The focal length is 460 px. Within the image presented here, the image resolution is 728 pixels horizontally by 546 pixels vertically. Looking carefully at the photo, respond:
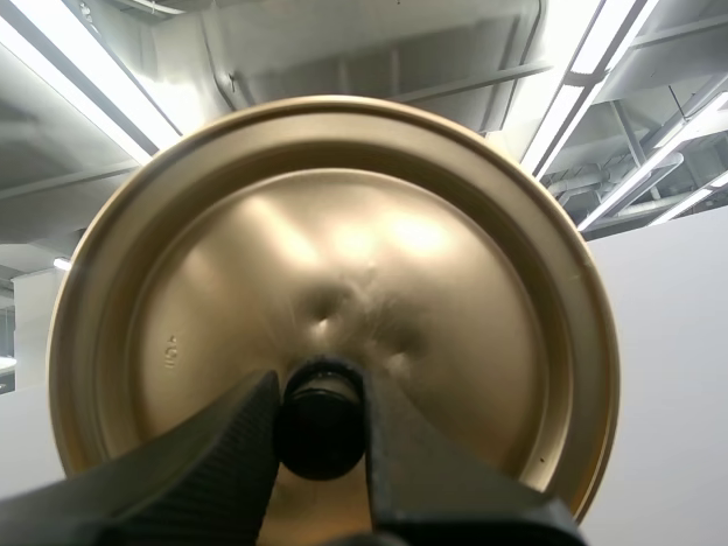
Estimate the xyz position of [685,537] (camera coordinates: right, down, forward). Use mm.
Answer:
(269, 222, 372)

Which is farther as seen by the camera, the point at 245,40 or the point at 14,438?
the point at 245,40

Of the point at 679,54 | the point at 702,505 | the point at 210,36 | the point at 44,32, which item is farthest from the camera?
the point at 679,54

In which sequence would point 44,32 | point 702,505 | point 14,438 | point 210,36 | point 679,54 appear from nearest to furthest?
point 702,505
point 14,438
point 44,32
point 210,36
point 679,54

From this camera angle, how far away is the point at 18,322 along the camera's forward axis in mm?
3525

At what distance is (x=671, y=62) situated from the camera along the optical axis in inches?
92.81

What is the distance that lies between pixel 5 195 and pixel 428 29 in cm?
219.7

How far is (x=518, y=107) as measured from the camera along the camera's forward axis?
8.163ft

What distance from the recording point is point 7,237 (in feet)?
8.547

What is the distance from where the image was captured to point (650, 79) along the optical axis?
8.040 ft

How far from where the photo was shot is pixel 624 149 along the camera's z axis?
12.833ft

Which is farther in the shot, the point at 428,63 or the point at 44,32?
the point at 428,63

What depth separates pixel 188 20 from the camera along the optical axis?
1.869 meters

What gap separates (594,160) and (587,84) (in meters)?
2.103

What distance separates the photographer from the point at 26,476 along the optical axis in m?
0.447

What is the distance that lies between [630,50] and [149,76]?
89.46 inches

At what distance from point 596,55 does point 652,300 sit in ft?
6.461

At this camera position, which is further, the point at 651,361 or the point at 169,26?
the point at 169,26

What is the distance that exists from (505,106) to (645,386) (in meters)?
2.355

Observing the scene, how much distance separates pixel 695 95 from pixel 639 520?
12.650 feet

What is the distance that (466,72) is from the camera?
2.153 meters

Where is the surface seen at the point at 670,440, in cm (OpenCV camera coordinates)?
(27.1, 14.8, 39.3)

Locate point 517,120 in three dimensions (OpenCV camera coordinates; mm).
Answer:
(883, -877, 2592)
